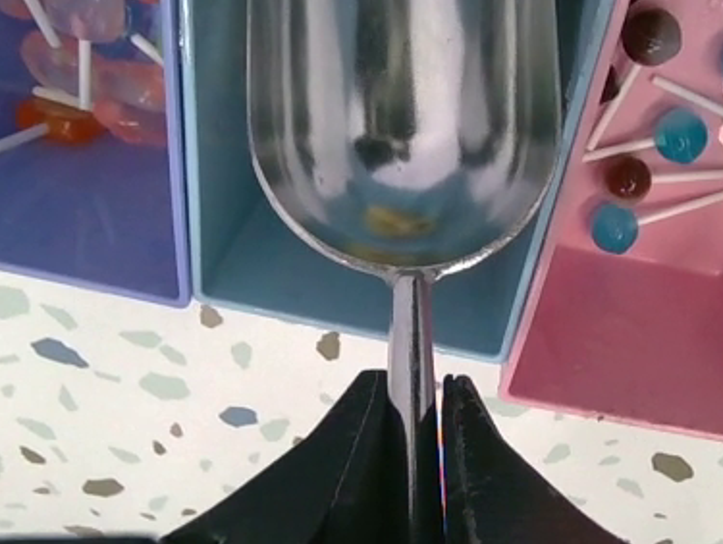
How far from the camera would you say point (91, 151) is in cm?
22.3

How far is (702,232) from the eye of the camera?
21.1 cm

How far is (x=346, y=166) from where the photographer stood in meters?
0.145

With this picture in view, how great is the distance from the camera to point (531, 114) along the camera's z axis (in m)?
0.140

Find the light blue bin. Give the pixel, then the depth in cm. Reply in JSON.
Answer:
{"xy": [218, 257], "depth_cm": 18.4}

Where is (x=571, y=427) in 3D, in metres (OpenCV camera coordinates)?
(0.081, 0.060, 0.284)

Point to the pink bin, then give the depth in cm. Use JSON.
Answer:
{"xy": [679, 315], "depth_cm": 20.4}

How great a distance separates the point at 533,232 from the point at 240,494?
0.086 meters

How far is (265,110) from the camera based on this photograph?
0.478ft

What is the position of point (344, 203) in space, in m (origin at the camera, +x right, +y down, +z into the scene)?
(-0.003, -0.013, 0.145)

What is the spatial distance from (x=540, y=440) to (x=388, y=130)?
188mm

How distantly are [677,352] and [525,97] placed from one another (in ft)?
0.303

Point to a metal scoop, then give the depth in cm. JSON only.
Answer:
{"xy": [403, 45], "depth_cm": 13.9}

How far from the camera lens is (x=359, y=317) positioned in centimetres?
17.5

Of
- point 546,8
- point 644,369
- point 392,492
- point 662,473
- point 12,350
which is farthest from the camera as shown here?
point 12,350

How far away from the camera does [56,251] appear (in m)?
0.194

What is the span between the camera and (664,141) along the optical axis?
0.190 metres

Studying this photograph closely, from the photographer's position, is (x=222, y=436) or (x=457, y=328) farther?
(x=222, y=436)

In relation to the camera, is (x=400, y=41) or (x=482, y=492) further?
(x=400, y=41)
